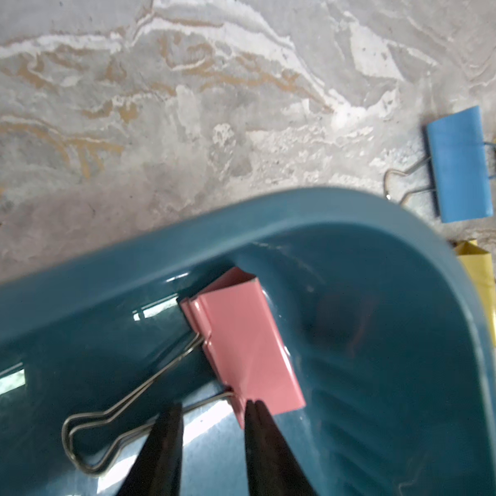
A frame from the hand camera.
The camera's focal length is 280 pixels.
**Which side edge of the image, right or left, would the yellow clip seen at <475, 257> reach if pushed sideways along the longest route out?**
Left

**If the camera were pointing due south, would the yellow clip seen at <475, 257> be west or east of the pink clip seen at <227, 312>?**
West

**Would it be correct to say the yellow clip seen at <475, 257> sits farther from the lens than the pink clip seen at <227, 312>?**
Yes

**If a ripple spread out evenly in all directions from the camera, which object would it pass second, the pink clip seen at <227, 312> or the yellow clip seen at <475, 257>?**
The yellow clip

